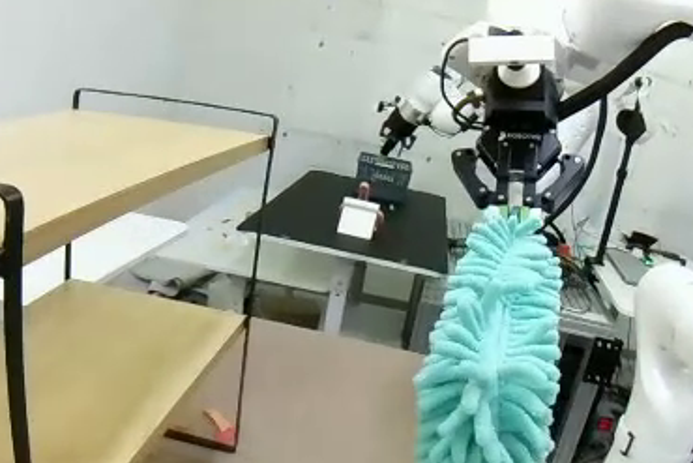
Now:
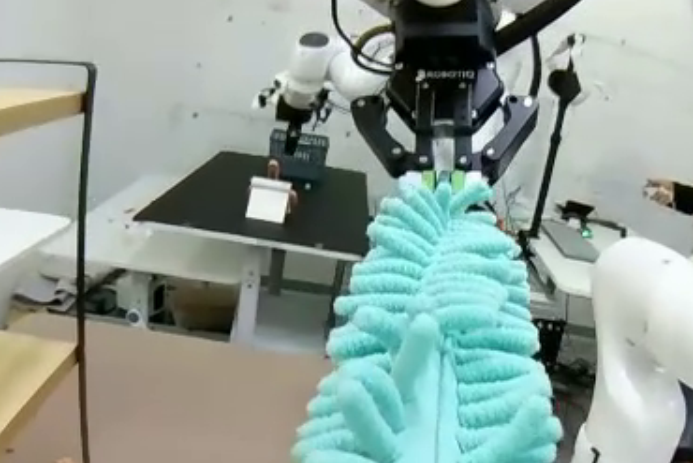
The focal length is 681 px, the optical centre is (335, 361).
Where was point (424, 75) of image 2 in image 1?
[504, 136]
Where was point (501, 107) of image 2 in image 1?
[558, 162]
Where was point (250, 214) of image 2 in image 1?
[341, 230]
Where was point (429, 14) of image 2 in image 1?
[511, 93]
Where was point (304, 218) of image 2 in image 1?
[388, 236]
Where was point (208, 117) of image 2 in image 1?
[297, 136]
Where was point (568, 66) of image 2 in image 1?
[635, 107]
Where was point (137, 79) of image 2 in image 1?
[231, 97]
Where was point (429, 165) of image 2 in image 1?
[505, 202]
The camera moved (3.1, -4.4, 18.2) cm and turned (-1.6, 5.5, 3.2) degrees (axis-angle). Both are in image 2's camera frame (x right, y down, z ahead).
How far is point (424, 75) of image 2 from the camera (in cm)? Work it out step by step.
In image 1: (504, 136)
Lens distortion: too large to triangulate
Depth by eye ~ 43.3 cm
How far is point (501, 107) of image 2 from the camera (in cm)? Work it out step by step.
In image 1: (558, 162)
Lens distortion: too large to triangulate
Depth by eye ~ 44.6 cm
